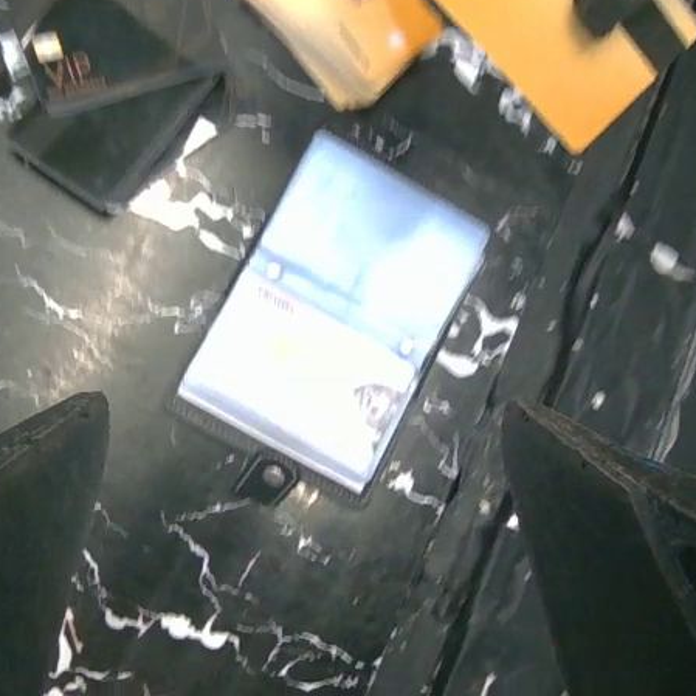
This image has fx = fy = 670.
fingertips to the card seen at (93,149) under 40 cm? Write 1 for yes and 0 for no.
1
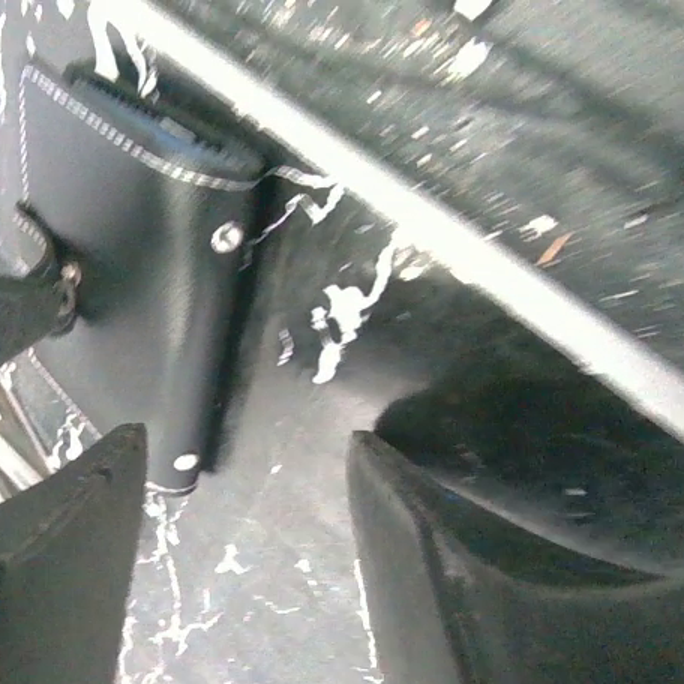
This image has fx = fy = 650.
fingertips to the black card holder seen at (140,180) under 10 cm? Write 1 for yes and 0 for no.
1
